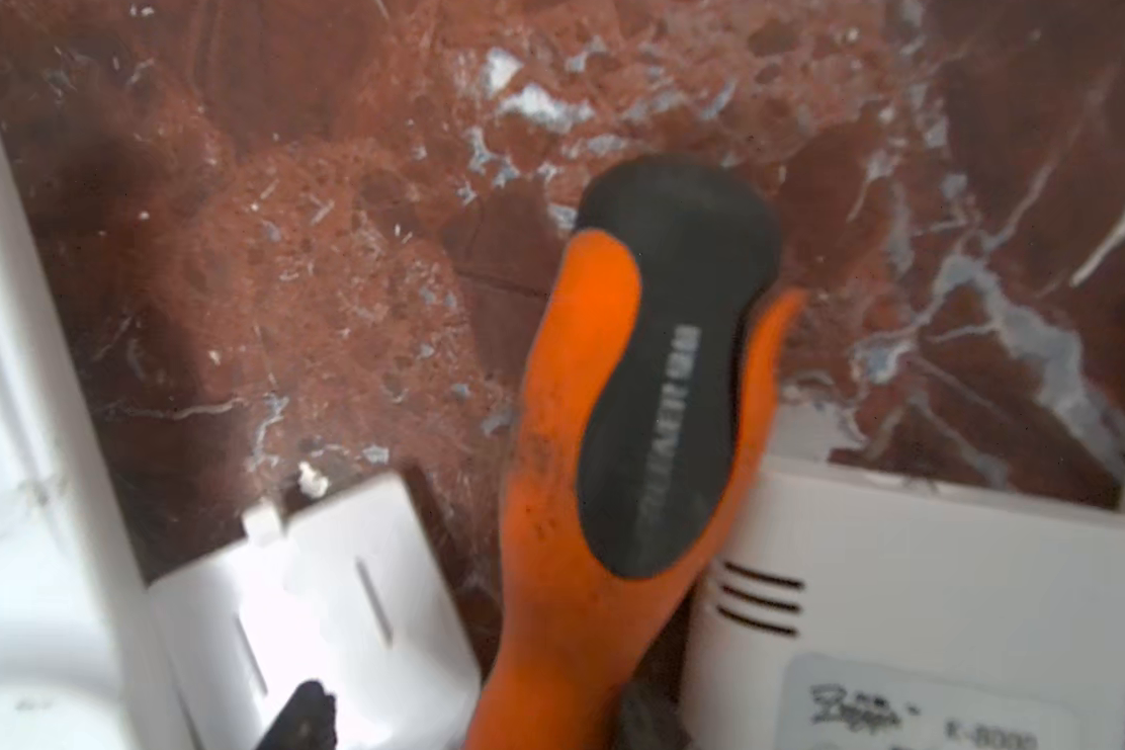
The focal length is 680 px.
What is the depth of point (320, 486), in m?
0.12
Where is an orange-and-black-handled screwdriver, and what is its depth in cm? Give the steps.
Pixel: (647, 376)
Endpoints: (501, 518), (702, 569)
Size in pixels = √((702 − 501)² + (569 − 518)²) = 207 px
Physical size ≈ 2.5 cm
Depth = focal length × physical size / size in pixels = 680 × 2.5 / 207 = 8.2 cm
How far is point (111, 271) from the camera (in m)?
0.13
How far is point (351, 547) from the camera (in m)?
0.12
